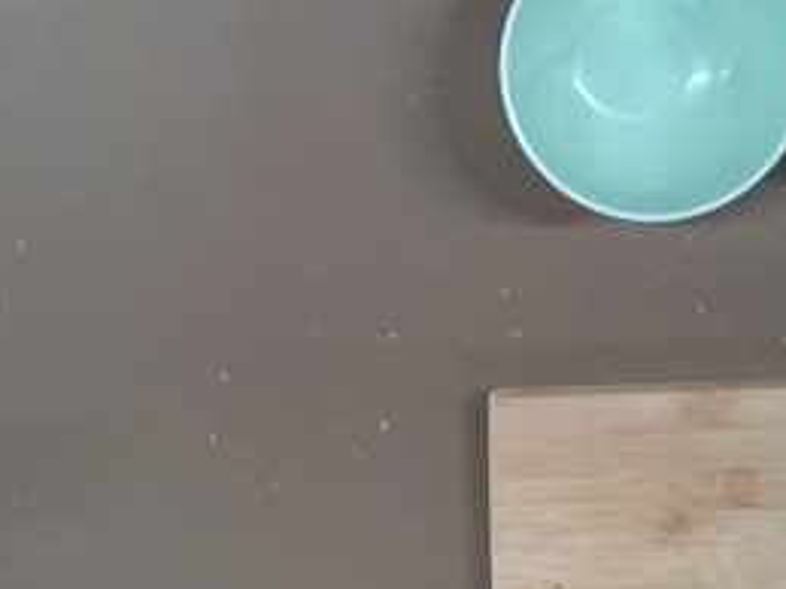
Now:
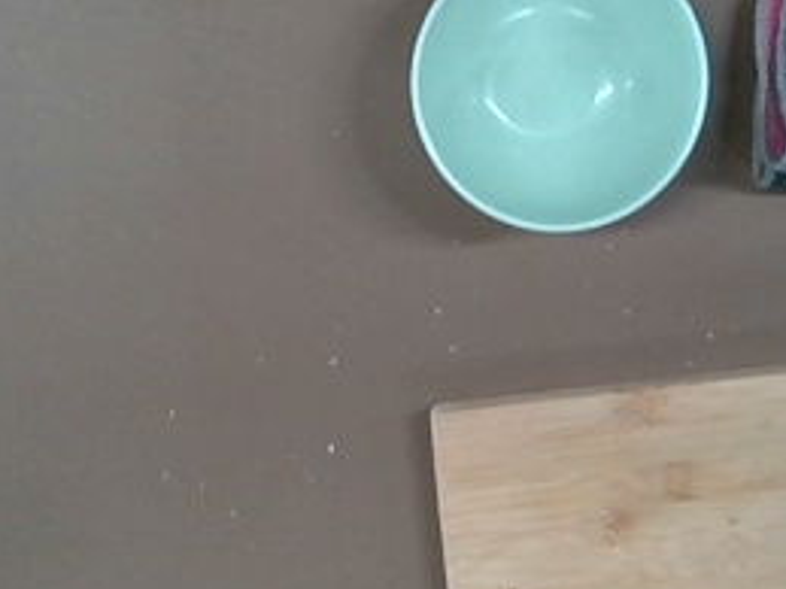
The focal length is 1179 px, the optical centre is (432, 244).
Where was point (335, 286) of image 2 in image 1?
[401, 259]
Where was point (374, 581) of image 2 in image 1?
[417, 564]
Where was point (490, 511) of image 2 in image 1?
[542, 503]
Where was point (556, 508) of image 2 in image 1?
[612, 505]
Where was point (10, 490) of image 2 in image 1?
[54, 441]
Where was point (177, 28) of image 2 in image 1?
out of view
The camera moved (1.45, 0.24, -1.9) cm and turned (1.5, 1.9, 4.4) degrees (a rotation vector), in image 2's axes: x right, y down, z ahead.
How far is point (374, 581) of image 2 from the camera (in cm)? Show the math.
In image 1: (417, 564)
Lens distortion: small
Corrected for the turn = (417, 564) rotated by (-1.5, -1.9, -4.4) degrees = (404, 599)
Parallax in x = 404 - 374 = 30 px
Pixels from centre = 404 - 432 = -28 px
Depth = (focal length × move right - pixels from centre × move ahead) / parallax = (1179 × 1.45 - (-28) × (-1.9)) / 30 = (1709.55 - 53.2) / 30 = 1656.35 / 30 = 55.2 cm
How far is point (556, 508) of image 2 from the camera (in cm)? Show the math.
In image 1: (612, 505)
Lens distortion: small
Corrected for the turn = (612, 505) rotated by (-1.5, -1.9, -4.4) degrees = (594, 523)
Parallax in x = 594 - 556 = 38 px
Pixels from centre = 594 - 432 = 162 px
Depth = (focal length × move right - pixels from centre × move ahead) / parallax = (1179 × 1.45 - 162 × (-1.9)) / 38 = (1709.55 - (-307.8)) / 38 = 2017.35 / 38 = 53.1 cm
